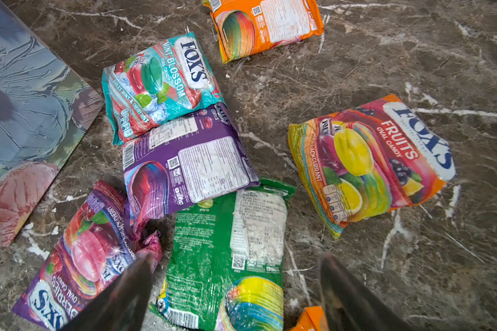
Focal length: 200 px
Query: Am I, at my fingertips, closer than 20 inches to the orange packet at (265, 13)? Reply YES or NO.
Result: YES
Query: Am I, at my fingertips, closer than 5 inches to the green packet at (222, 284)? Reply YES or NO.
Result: YES
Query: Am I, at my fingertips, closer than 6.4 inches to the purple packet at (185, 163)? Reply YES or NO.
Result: YES
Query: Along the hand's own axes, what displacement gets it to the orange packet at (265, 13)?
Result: right by 1.9 inches, then up by 5.1 inches, then forward by 10.6 inches
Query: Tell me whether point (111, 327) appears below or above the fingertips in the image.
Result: below
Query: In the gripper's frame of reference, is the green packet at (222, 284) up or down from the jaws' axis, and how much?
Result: down by 3.7 inches
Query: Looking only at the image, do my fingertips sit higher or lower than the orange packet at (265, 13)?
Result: lower
